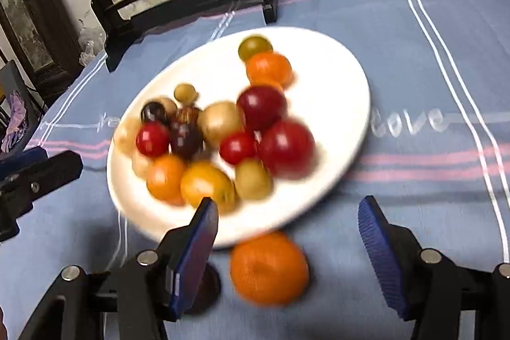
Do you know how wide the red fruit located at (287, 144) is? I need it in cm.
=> 3.9 cm
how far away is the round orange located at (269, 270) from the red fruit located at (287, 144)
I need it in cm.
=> 8.3 cm
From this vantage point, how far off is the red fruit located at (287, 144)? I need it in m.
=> 0.187 m
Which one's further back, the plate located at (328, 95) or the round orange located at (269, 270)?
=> the plate
